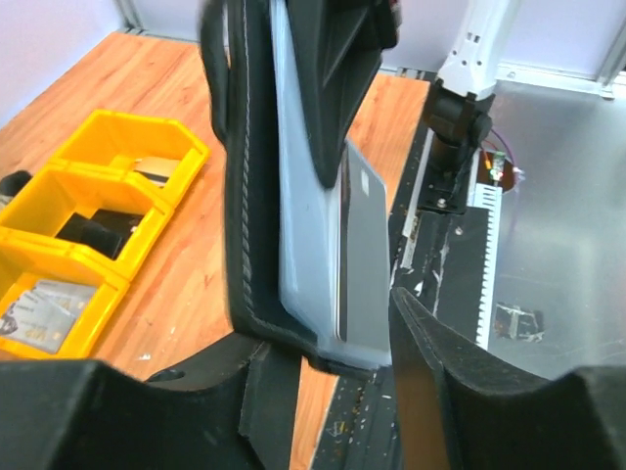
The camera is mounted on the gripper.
Q: Which one's nearer, the spot at (253,319) or the spot at (373,258)?
A: The spot at (253,319)
Q: What depth does the camera see the spot at (275,154) at?
A: Roughly 0.127 m
Q: Can you tell me whether the spot at (303,411) or the spot at (557,443) is closer to the camera?
A: The spot at (557,443)
Q: I want to know how far the spot at (353,216) is from the camera.
A: Roughly 0.176 m
Q: Estimate, in the real 3D scene, the distance from the spot at (373,258) to the spot at (336,258).
A: Roughly 0.041 m
Q: what depth is the spot at (336,258) at
A: Roughly 0.151 m
